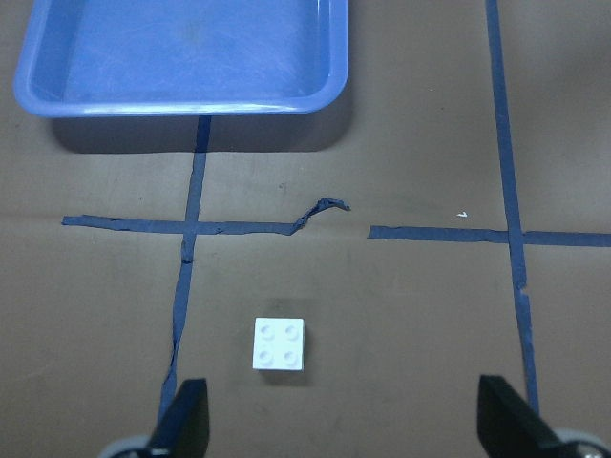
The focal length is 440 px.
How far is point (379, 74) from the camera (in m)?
0.369
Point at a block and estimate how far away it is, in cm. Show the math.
Position in the image: (279, 336)
Edge pixels: (277, 369), (279, 317)
Apparent size = sqrt((279 - 277)**2 + (369 - 317)**2) = 52 px
Physical size ~ 3.2 cm
Depth = focal length * physical size / apparent size = 440 * 3.2 / 52 = 27.1 cm
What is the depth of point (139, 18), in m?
0.400
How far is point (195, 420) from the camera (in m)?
0.131
